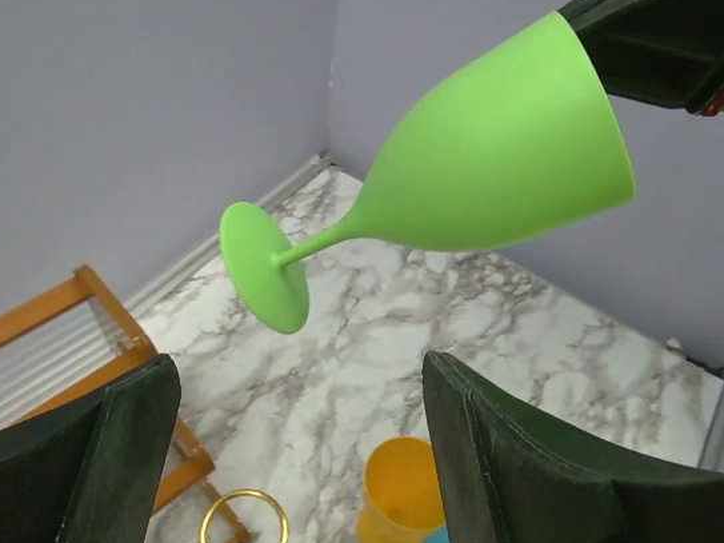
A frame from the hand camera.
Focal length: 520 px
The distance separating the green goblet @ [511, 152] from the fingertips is 11 centimeters.
